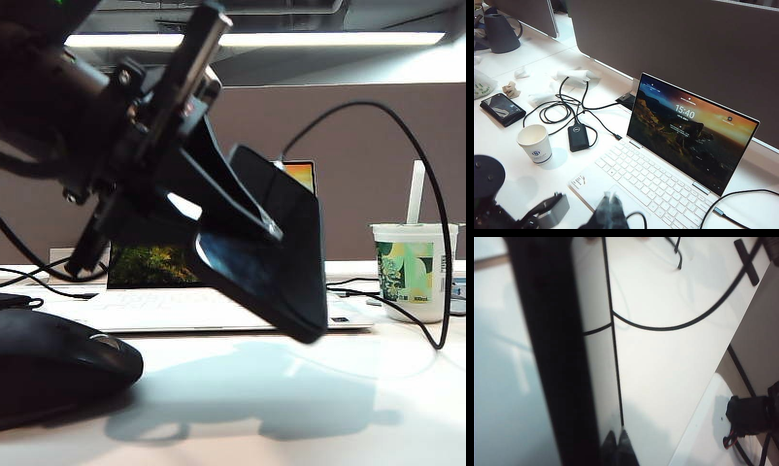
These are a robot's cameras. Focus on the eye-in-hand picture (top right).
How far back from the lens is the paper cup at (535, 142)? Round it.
around 53 cm
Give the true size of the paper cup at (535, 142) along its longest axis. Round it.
around 11 cm
